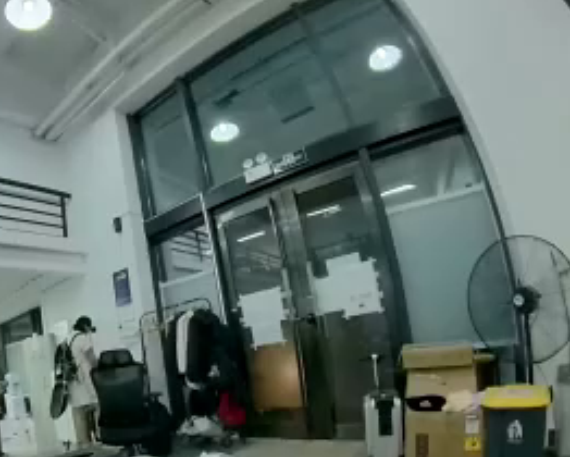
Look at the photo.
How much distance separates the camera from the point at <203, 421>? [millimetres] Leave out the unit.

2822

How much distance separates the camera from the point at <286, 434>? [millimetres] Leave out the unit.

2934

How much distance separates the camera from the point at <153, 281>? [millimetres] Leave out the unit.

3835

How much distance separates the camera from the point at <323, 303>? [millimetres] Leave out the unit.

3150

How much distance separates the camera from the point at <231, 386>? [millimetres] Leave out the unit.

2761

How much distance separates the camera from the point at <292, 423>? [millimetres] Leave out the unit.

2943

